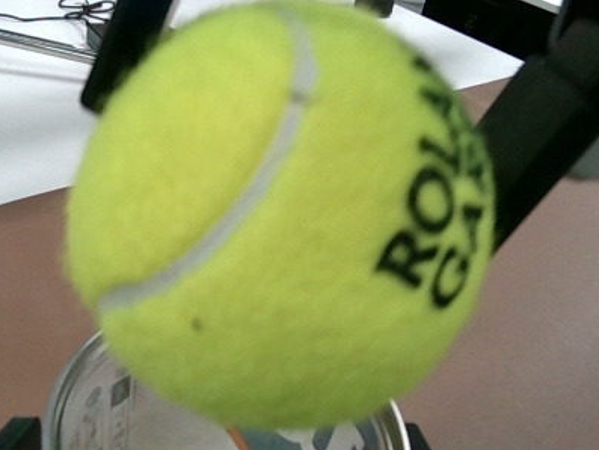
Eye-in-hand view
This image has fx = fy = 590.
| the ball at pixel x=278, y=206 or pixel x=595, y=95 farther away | Pixel x=595, y=95. |
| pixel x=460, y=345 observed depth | 46.1 cm. |
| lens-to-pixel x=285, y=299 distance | 8.2 cm. |
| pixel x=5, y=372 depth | 34.5 cm. |
